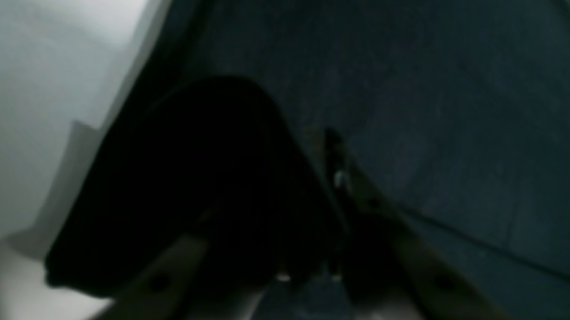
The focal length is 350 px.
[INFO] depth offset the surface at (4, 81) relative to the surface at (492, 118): -14.0 cm.
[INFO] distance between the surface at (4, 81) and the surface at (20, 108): 1.0 cm.
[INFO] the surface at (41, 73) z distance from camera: 13.0 cm.
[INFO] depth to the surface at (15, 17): 12.5 cm.
